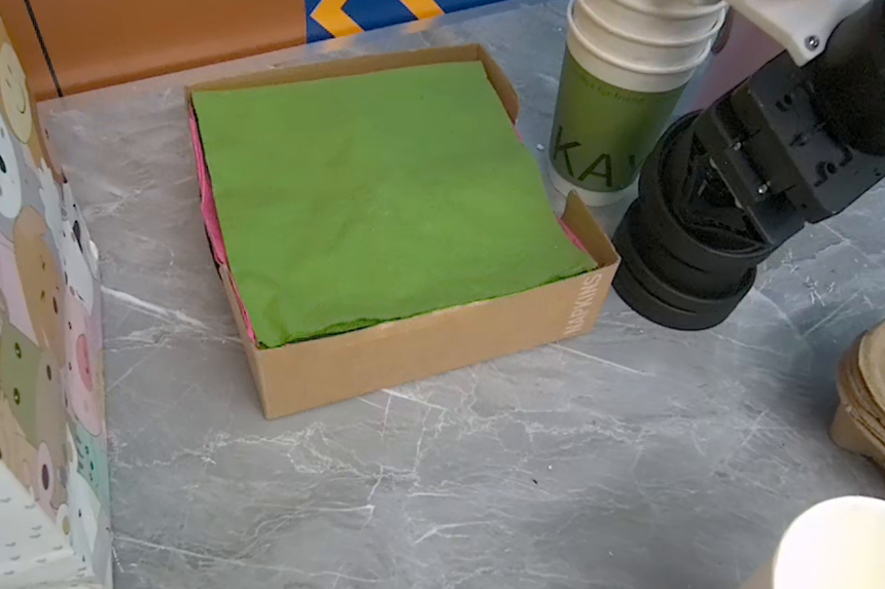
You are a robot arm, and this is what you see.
For grasp planning: is the width of the green napkin at <384, 216> less than 400 millimeters?
A) Yes B) No
A
To head to the cardboard box at <309, 374>, should the green napkin at <384, 216> move down or up in the image?
A) up B) down
B
Right or left? Which way must the cardboard box at <309, 374> be moved for it to appear horizontally centred in the photo?
A) right B) left
A
